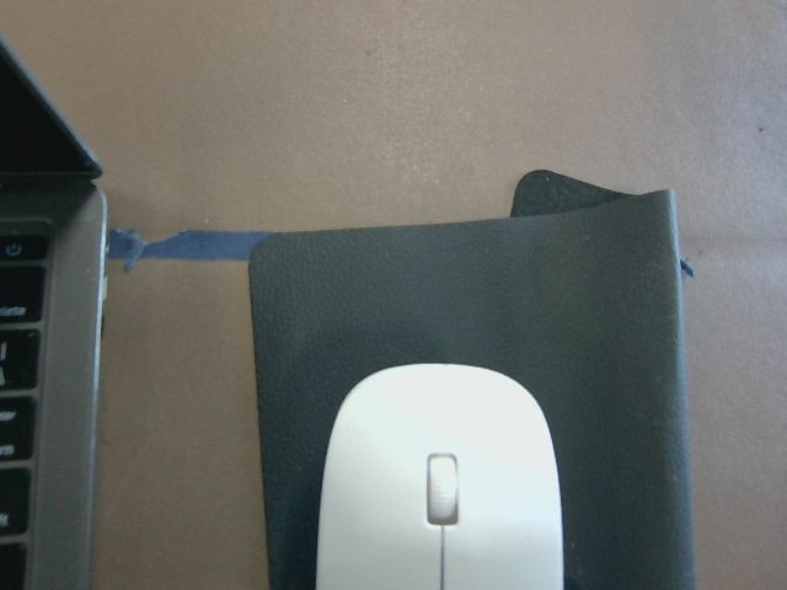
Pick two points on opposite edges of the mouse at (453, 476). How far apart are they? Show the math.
Actual span ≈ 5.3 cm
Opposite edges: (324, 476), (557, 476)
Span in pixels = 557 - 324 = 233 px
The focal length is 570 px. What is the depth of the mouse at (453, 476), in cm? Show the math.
Distance from the camera = focal length × actual span / span in pixels = 570 × 5.3 / 233 = 13.0 cm
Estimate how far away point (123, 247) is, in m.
0.179
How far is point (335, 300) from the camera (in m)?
0.185
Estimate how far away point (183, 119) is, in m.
0.193
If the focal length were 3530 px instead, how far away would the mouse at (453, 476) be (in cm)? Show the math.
Distance from the camera = focal length × actual span / span in pixels = 3530 × 5.3 / 233 = 80.3 cm
